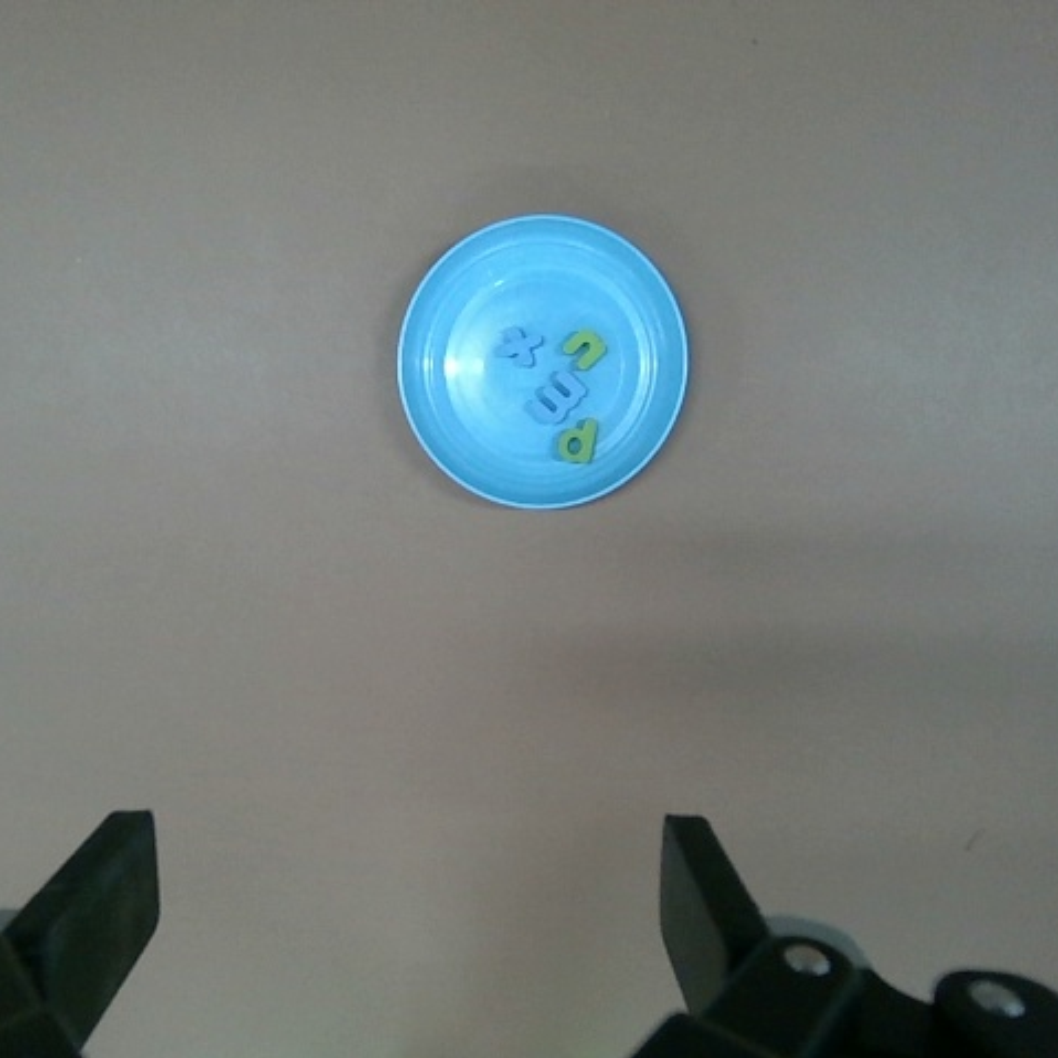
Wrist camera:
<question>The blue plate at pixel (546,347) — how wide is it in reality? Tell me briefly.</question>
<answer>7.9 inches or so.</answer>
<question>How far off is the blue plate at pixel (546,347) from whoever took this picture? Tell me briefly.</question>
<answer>Close to 23.9 inches.</answer>
